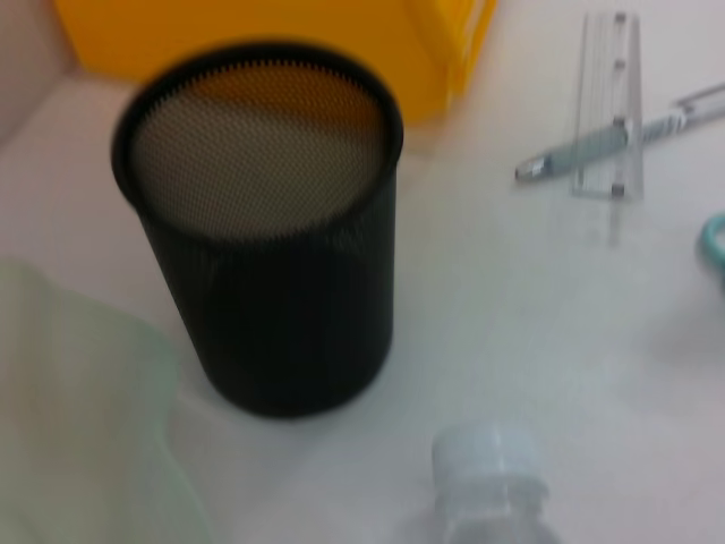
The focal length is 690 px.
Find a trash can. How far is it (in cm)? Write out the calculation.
Position in the image: (255, 158)
Edge pixels: (214, 52), (368, 382)
Apparent size = √((368 − 214)² + (382 − 52)²) = 364 px
Real size ≈ 12.6 cm
Depth = focal length × real size / apparent size = 690 × 12.6 / 364 = 23.9 cm
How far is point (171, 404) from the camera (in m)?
0.259
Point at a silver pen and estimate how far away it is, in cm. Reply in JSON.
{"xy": [704, 107], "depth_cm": 33.8}
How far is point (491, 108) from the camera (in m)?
0.352
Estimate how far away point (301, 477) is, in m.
0.241
